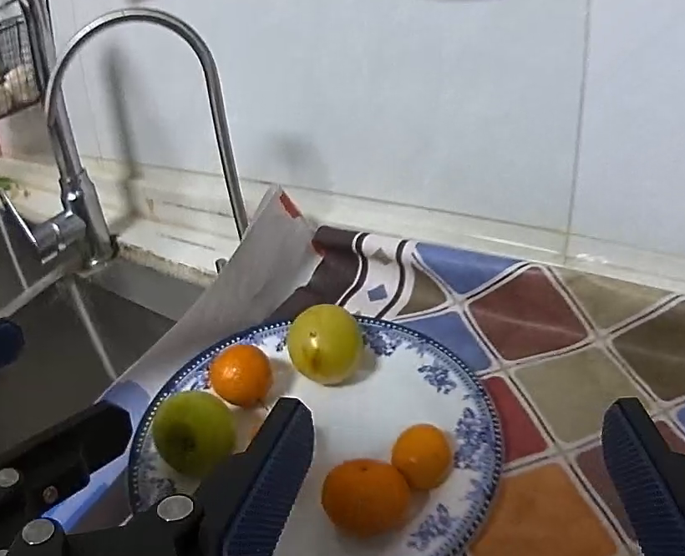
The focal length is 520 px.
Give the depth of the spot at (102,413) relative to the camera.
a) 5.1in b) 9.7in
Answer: a)
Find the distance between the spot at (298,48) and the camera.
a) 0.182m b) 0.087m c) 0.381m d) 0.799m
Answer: c)
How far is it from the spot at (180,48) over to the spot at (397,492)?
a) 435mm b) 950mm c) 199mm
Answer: a)
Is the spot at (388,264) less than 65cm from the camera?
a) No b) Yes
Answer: b)
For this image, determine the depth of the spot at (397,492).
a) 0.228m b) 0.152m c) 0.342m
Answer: a)
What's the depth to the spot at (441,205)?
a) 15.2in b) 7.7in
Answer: a)
